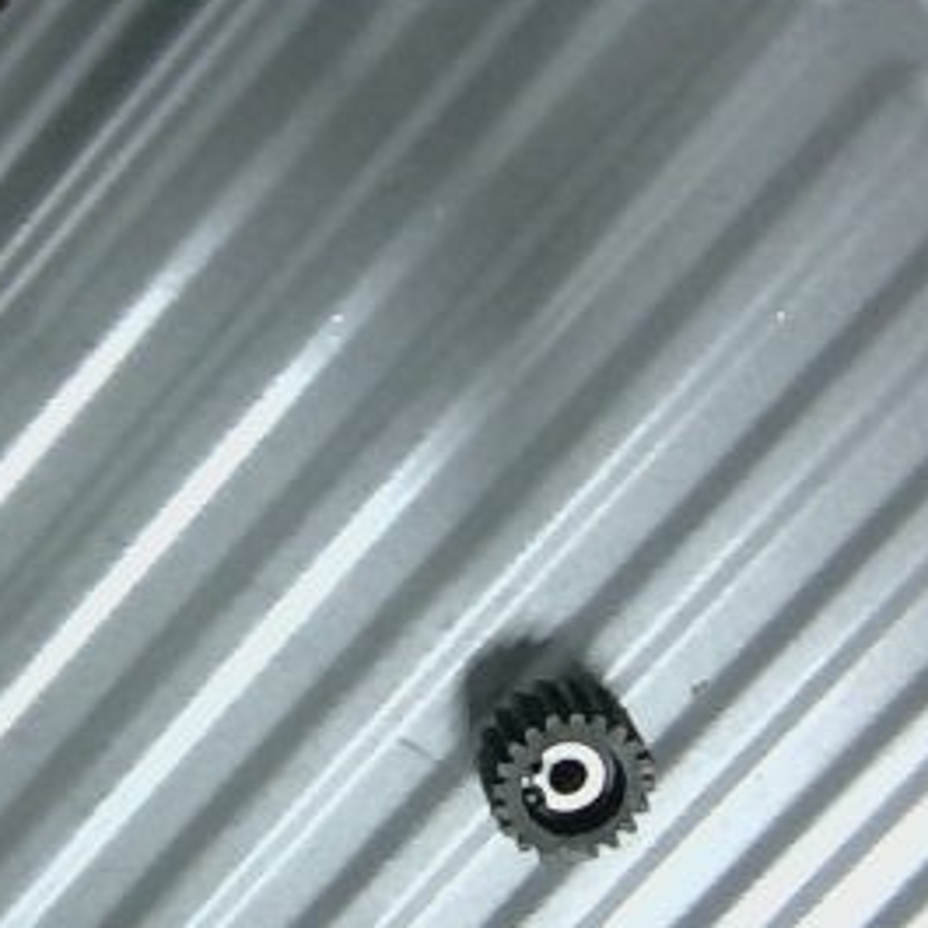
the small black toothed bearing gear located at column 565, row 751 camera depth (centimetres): 20.8
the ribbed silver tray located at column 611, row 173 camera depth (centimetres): 20.2
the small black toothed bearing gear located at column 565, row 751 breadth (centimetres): 2.1
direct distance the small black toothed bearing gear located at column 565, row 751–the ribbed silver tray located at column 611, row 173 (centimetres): 7.4
